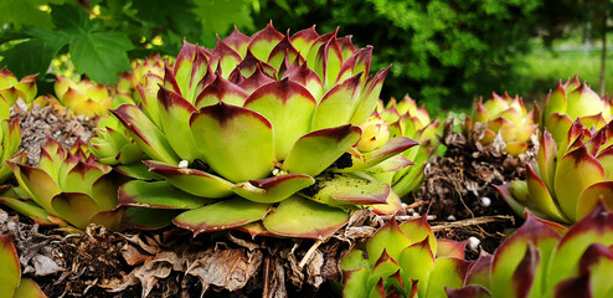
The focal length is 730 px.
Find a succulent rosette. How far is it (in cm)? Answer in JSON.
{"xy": [261, 135], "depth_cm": 27.8}
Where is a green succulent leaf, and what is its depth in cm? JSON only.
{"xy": [221, 215], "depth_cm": 28.3}
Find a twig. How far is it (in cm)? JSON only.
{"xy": [473, 221], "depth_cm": 33.7}
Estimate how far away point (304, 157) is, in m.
0.284
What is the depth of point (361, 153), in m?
0.310
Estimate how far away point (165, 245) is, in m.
0.299
